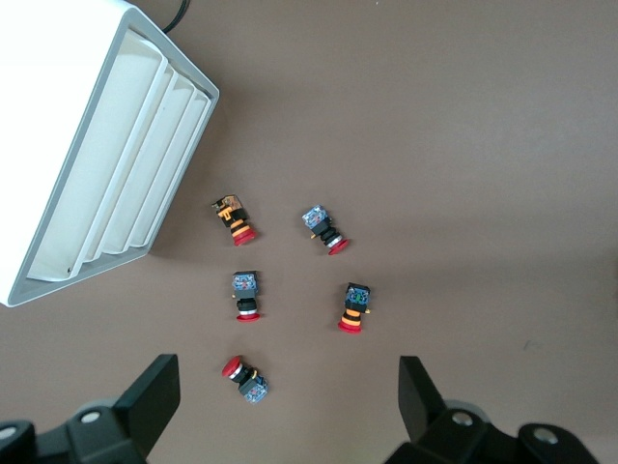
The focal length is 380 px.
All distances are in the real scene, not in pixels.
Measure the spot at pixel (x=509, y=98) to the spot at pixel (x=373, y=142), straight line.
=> Best guess: 222 millimetres.
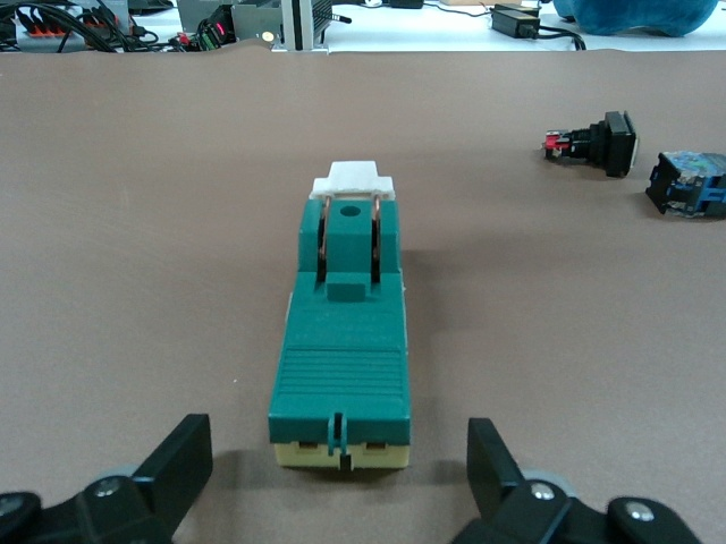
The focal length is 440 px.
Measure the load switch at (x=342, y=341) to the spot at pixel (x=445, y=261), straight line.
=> Best guess: 108 millimetres.
